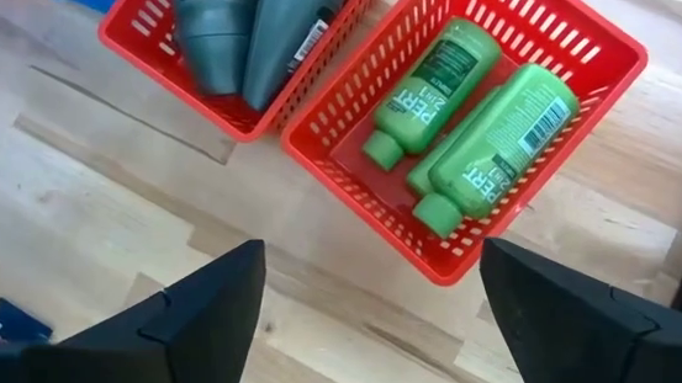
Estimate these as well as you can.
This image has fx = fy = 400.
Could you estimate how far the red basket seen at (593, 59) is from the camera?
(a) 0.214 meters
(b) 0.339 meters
(a) 0.214 meters

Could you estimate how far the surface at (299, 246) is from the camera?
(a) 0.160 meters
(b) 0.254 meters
(b) 0.254 meters

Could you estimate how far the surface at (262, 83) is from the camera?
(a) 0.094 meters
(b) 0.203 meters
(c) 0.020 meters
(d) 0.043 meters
(b) 0.203 meters

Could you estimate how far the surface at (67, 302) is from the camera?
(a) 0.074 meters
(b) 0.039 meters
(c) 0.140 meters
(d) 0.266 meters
(d) 0.266 meters

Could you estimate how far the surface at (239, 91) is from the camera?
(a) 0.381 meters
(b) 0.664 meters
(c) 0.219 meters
(c) 0.219 meters

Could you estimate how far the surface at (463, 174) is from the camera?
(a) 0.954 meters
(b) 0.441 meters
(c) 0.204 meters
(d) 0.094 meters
(c) 0.204 meters

